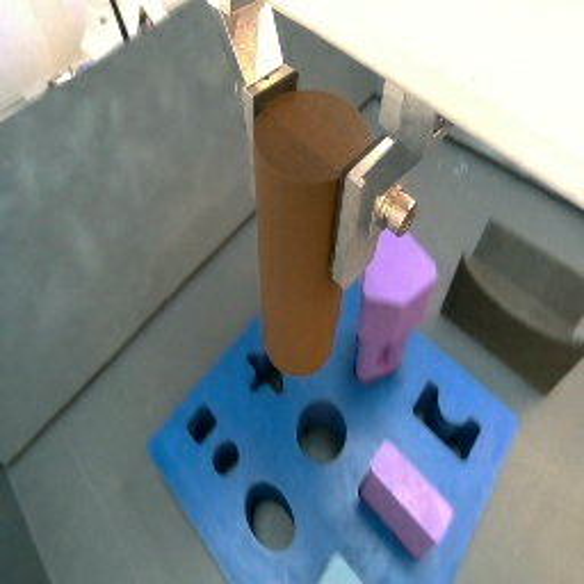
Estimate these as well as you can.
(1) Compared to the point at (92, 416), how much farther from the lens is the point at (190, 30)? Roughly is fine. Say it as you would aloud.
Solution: six centimetres
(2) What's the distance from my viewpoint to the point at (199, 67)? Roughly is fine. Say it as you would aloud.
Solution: forty-five centimetres
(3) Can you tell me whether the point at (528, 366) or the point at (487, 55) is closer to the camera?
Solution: the point at (487, 55)
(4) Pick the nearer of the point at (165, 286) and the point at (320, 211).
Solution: the point at (320, 211)
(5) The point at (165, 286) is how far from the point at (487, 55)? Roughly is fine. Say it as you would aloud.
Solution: forty-one centimetres
